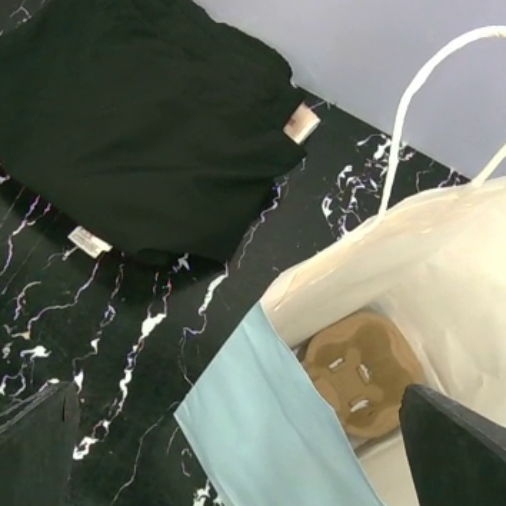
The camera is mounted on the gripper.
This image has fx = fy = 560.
- The brown cup carrier at (x=360, y=363) would linger in the frame longest under a pan in which direction, right or left?
- right
- If the brown cup carrier at (x=360, y=363) were slid right in the camera's view with the gripper held still, would the two get closer?
- no
